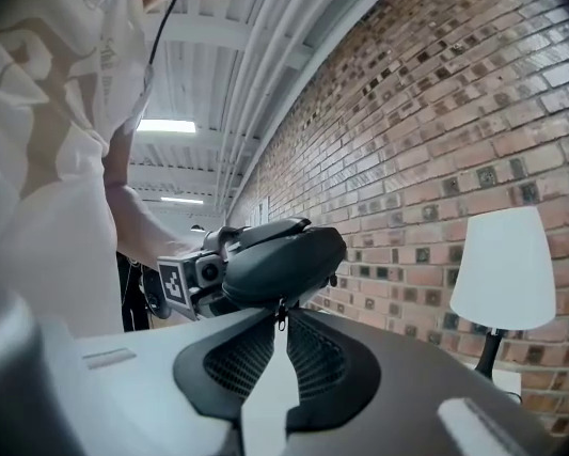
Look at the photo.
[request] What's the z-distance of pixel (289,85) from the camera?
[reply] Around 1.40 m
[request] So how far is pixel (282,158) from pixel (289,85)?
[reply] Around 0.87 m
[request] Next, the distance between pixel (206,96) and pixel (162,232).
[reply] Around 2.43 m
